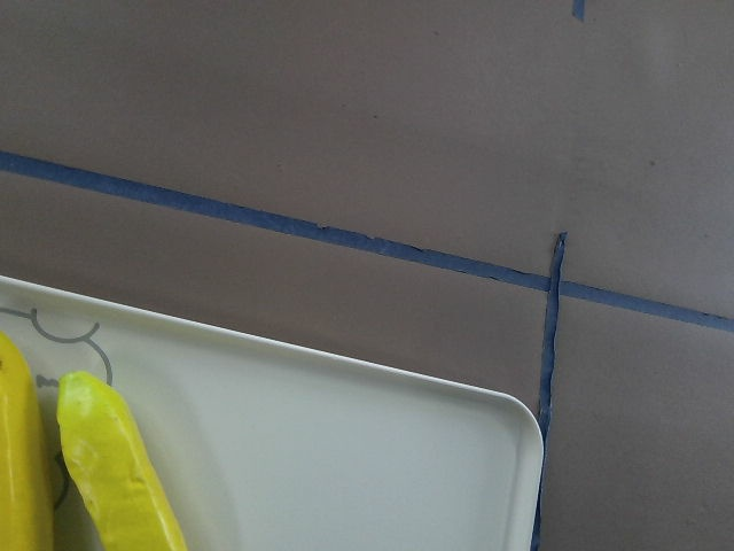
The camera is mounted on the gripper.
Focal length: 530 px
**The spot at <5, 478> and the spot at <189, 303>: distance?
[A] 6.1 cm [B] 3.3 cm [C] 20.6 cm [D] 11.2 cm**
D

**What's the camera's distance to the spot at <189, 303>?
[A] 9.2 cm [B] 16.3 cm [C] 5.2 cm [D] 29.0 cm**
D

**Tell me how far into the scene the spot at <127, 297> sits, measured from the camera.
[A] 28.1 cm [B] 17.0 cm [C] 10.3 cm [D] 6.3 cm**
A

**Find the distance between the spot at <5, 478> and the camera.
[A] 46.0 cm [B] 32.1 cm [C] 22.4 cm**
C

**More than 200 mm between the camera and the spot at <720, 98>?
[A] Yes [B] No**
A

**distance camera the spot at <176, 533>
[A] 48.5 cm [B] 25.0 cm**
B

